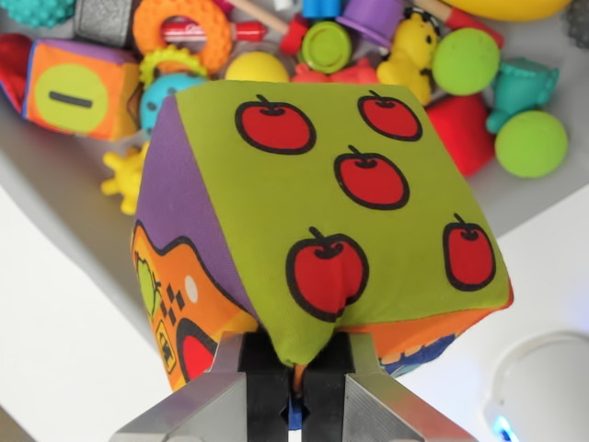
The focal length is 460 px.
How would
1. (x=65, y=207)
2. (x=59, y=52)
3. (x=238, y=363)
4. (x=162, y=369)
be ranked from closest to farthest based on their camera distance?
(x=238, y=363) < (x=59, y=52) < (x=65, y=207) < (x=162, y=369)

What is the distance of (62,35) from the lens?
468 millimetres

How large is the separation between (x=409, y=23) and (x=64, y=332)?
0.53m

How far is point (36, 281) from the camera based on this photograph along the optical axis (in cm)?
55.7

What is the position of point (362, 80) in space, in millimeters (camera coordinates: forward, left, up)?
(440, -57, 134)

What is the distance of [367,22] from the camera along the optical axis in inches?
16.67

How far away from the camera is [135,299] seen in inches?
17.41

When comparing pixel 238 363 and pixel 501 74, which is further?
pixel 501 74

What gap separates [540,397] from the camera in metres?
0.56

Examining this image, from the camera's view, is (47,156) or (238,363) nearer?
(238,363)

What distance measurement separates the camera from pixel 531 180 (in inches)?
18.10

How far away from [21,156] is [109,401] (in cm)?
34.4

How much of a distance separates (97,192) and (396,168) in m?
0.42

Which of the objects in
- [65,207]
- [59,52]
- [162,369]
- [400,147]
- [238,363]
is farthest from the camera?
[162,369]

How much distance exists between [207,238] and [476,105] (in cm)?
41.4

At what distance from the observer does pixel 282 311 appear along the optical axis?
0.10 m

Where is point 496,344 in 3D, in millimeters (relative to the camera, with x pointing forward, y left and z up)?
(577, -240, -150)

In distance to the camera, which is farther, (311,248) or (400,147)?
(400,147)

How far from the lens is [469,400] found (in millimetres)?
602

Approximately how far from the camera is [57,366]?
59.3 cm

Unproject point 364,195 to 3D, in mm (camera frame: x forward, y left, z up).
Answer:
(120, -16, 7)

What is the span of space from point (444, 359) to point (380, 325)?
0.52 metres

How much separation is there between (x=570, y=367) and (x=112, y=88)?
1.919 ft
